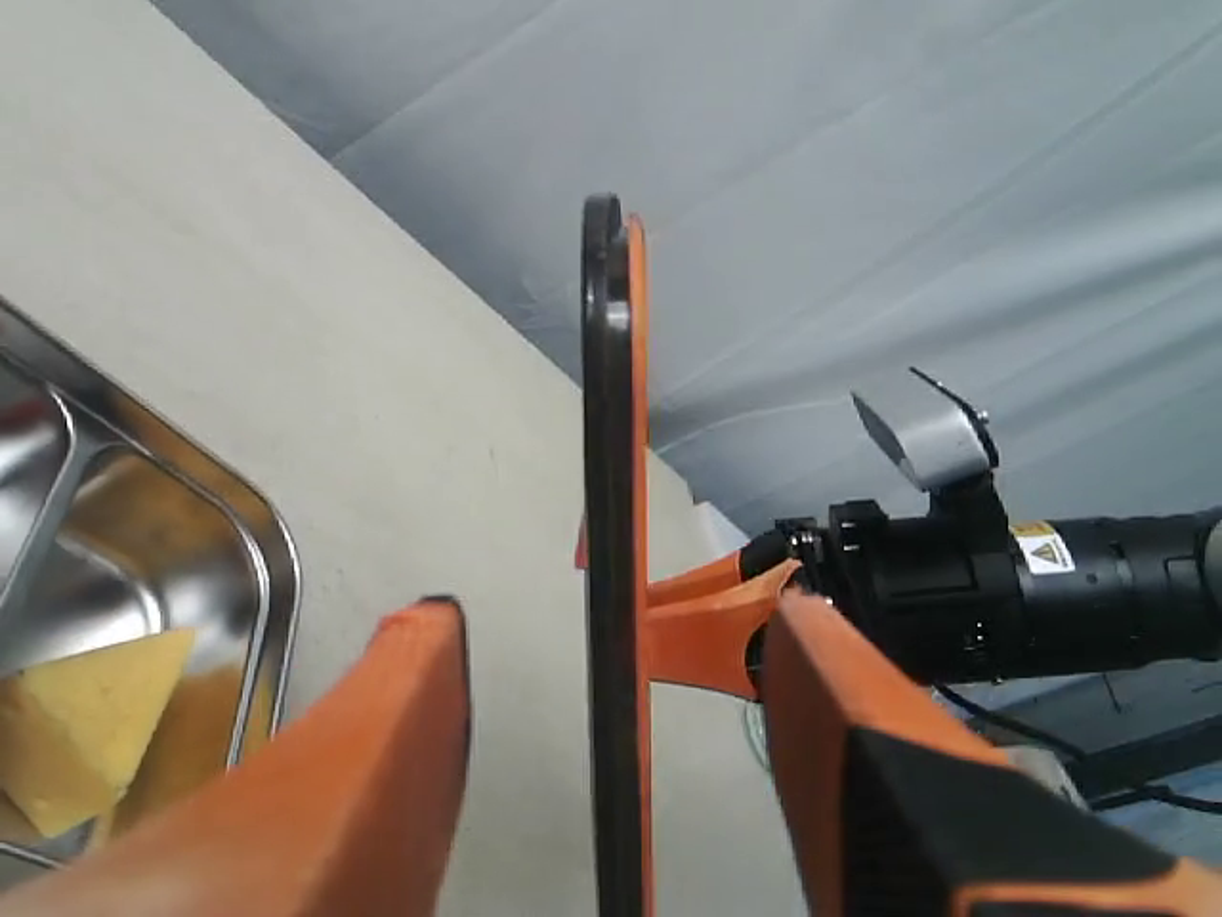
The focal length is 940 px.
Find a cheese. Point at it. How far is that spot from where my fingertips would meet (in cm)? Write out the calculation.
Where the fingertips would meet: pixel (621, 666), depth: about 12.0 cm
Cheese: pixel (79, 715), depth: about 29.1 cm
Ahead = object depth - fingertip depth = 29.1 - 12.0 = 17.1 cm
Right of the fingertips: about -16.3 cm
Down from the fingertips: about 6.0 cm
Distance = sqrt(ahead^2 + right^2 + down^2) = sqrt(17.1^2 + (-16.3)^2 + 6.0^2) = 24.4 cm
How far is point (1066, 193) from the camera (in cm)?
92.9
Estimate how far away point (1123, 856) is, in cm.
6.5
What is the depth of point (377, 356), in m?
0.621
